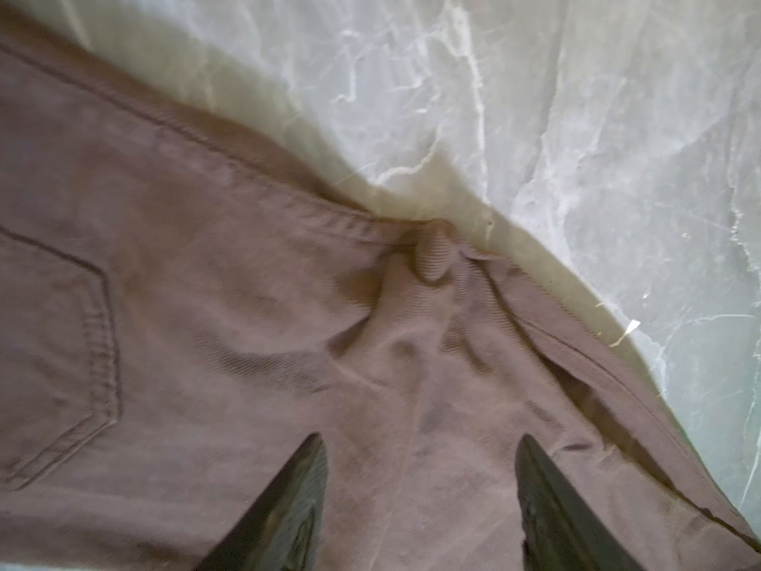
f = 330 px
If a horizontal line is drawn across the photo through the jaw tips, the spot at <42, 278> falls above it.
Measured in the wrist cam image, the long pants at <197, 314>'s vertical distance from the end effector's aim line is 11 mm up.
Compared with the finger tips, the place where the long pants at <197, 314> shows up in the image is higher.
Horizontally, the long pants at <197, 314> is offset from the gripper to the left.
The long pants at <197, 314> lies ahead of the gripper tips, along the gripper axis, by 52 mm.
